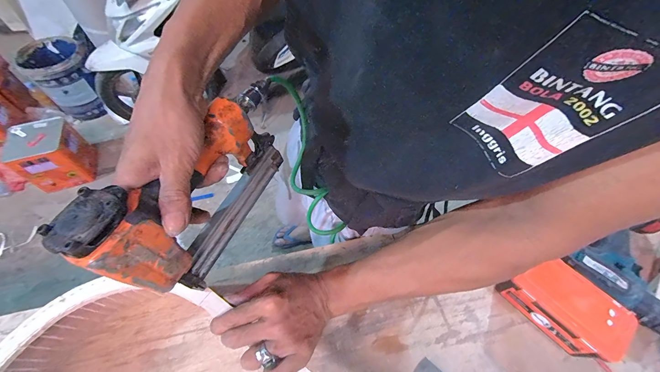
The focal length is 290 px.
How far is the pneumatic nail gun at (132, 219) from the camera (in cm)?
31.9
